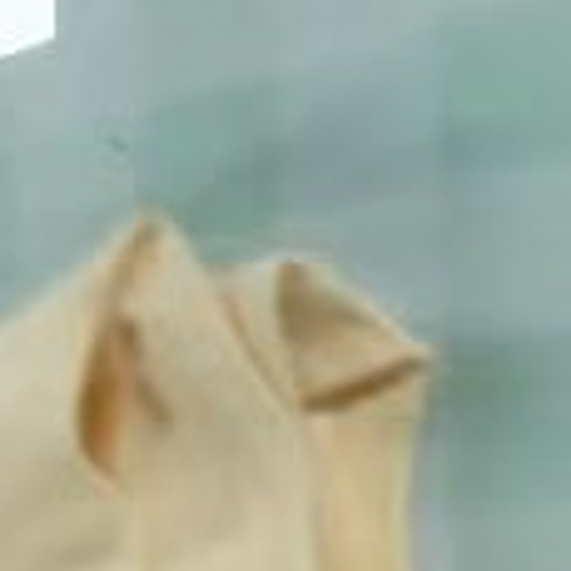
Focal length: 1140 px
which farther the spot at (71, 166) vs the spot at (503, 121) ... The spot at (71, 166).
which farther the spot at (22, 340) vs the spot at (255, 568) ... The spot at (22, 340).
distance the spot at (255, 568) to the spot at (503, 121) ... 122 mm.
